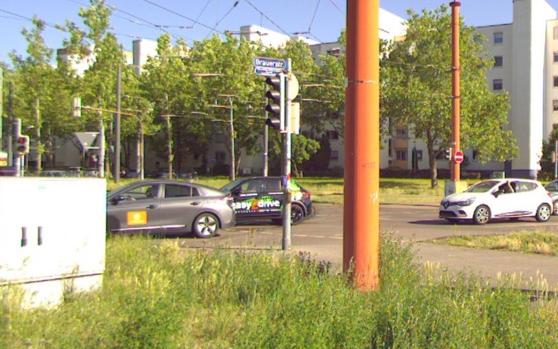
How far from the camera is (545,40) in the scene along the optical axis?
226 ft

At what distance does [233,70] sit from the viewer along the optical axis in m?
55.4

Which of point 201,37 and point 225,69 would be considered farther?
point 201,37

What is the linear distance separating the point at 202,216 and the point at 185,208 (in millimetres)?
468

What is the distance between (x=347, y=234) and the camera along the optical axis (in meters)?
7.56

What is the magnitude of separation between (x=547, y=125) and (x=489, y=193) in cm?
5575

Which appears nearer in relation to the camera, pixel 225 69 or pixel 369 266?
pixel 369 266

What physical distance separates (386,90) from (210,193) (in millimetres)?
38024

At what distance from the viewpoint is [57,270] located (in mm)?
7574

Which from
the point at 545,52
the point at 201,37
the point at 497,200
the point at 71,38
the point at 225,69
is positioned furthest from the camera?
the point at 545,52

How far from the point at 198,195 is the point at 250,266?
29.7 ft

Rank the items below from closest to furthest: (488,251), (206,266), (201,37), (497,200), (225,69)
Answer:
(206,266)
(488,251)
(497,200)
(225,69)
(201,37)

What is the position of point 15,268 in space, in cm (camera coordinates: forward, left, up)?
(728, 273, -95)

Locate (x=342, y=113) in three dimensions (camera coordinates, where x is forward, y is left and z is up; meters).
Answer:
(7.61, -0.79, 0.72)

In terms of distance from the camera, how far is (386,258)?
6.79m

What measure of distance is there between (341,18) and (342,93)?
0.89 metres

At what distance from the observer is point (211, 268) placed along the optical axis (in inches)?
323

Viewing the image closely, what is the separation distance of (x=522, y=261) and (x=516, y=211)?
10.5 metres

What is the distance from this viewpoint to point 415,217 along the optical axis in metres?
20.6

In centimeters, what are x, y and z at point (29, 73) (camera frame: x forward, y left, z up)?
(5512, 1977, 795)

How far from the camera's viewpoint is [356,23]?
749 cm

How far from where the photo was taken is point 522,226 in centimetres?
1602

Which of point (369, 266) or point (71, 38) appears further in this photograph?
point (71, 38)
